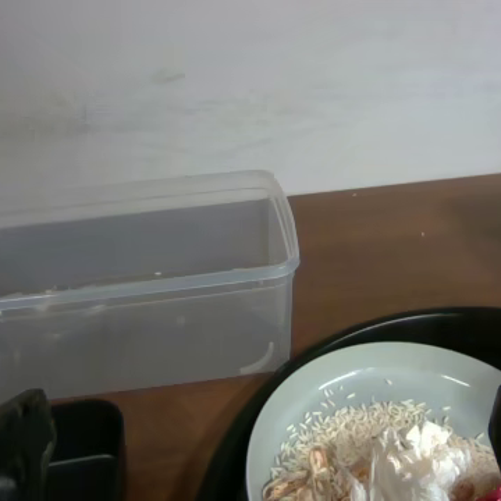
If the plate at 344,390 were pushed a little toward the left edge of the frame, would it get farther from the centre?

no

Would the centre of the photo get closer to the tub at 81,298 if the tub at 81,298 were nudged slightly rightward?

yes

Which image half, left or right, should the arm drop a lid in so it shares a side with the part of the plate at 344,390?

right

